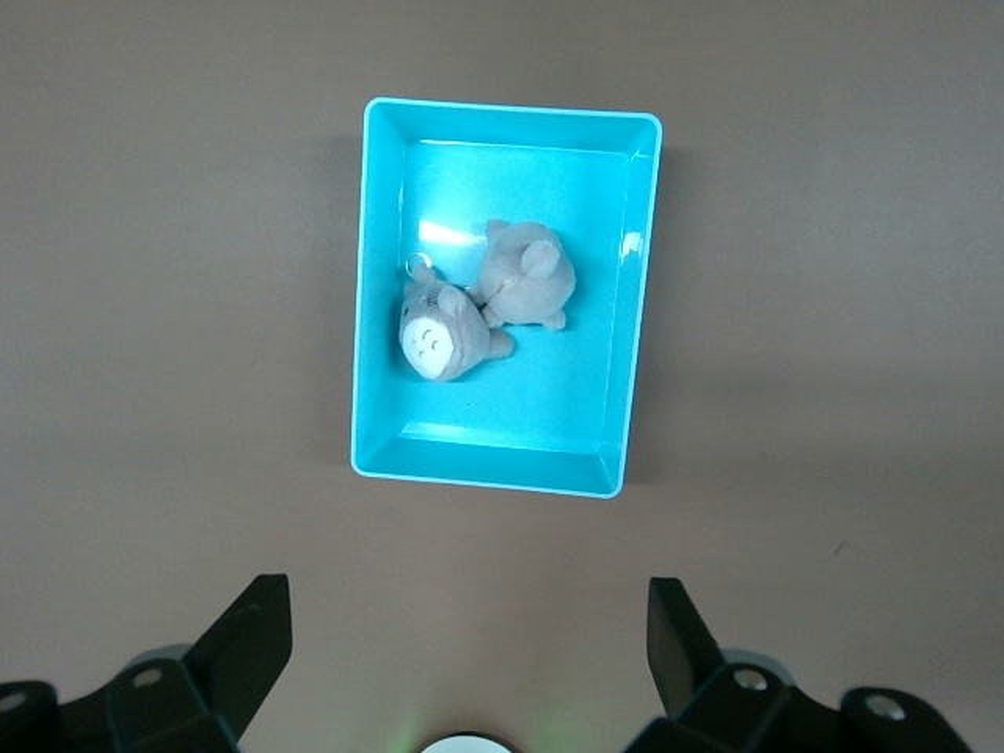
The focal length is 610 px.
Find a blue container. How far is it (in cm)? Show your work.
Location: (509, 112)
Edges: (492, 487), (515, 108)
Size in pixels = √((515 - 492)² + (487 - 108)²) = 380 px
True size ≈ 32.0 cm
Distance = focal length · true size / size in pixels = 610 · 32.0 / 380 = 51.4 cm
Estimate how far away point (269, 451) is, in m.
0.65
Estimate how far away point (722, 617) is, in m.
0.65
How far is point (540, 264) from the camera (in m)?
0.51
